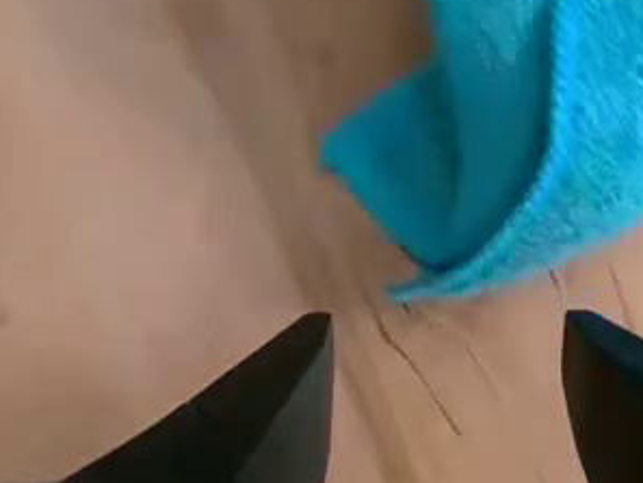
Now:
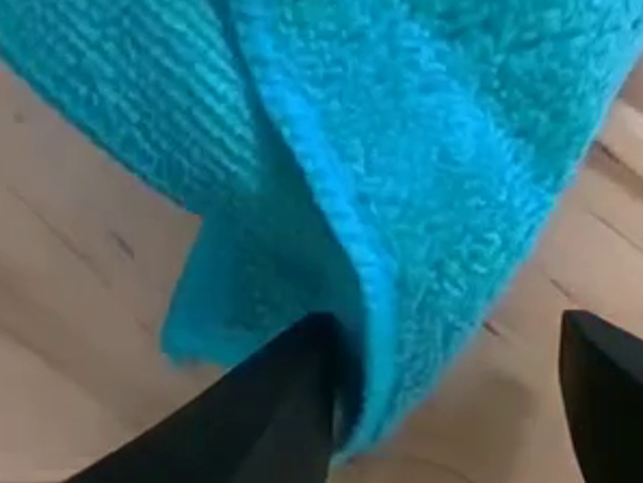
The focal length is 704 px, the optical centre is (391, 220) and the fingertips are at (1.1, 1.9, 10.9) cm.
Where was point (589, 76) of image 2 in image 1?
out of view
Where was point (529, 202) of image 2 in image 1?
out of view
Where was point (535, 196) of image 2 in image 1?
out of view
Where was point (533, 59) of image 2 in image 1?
out of view
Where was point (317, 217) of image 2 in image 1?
[542, 101]
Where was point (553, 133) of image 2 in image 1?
out of view
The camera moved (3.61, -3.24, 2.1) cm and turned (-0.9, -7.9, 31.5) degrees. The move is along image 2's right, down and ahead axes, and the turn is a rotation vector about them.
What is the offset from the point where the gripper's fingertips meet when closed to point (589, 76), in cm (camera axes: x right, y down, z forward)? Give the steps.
Match in image 1: out of view, so can't triangulate
Estimated depth ≈ 10.1 cm
Right of the camera = (x − centre x) × depth / focal length = (589 − 391) × 10.1 / 704 = 2.8 cm
Down from the camera = (y − centre y) × depth / focal length = (76 − 220) × 10.1 / 704 = -2.1 cm
From the fingertips = (right, down, depth) − fingertips = (2.8, -2.1, 10.1) − (1.1, 1.9, 10.9) = (1.7, -4.0, -0.8) cm
Between the fingers? no
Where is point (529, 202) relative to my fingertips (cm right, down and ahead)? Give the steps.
Match in image 1: out of view, so can't triangulate
Estimated depth ≈ 10.3 cm
Right of the camera = (x − centre x) × depth / focal length = (529 − 391) × 10.3 / 704 = 2.0 cm
Down from the camera = (y − centre y) × depth / focal length = (202 − 220) × 10.3 / 704 = -0.3 cm
From the fingertips = (right, down, depth) − fingertips = (2.0, -0.3, 10.3) − (1.1, 1.9, 10.9) = (0.9, -2.2, -0.6) cm
Between the fingers? no
